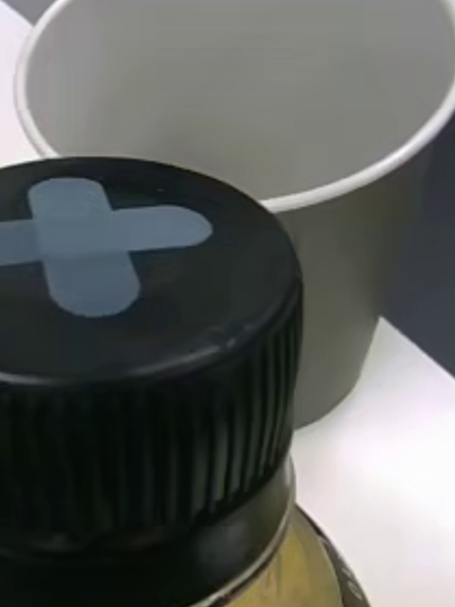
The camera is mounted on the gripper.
Operator: Please tell me the depth of the spot at x=314, y=292 as seen from the camera.
Robot: 41.4 centimeters
Operator: Range to the spot at x=438, y=120?
Robot: 37.2 centimeters
Operator: I need to know if the spot at x=160, y=66 is closer than 70 centimeters to the camera. Yes or no?
Robot: yes
Operator: Give me the depth of the spot at x=68, y=118.
Robot: 46.3 centimeters
Operator: Estimate depth: the spot at x=416, y=1.
Robot: 44.4 centimeters
Operator: Depth to the spot at x=223, y=144, please.
Robot: 57.1 centimeters
Operator: Guess how far the spot at x=57, y=90 is from the lens.
Robot: 45.0 centimeters
